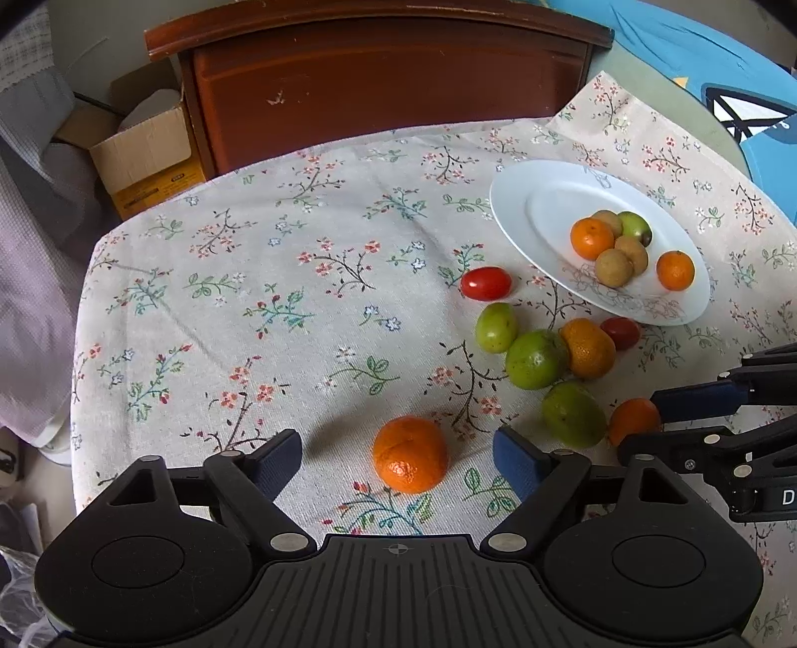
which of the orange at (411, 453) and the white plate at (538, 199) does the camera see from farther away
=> The white plate
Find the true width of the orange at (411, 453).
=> 3 cm
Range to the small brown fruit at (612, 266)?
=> 21 cm
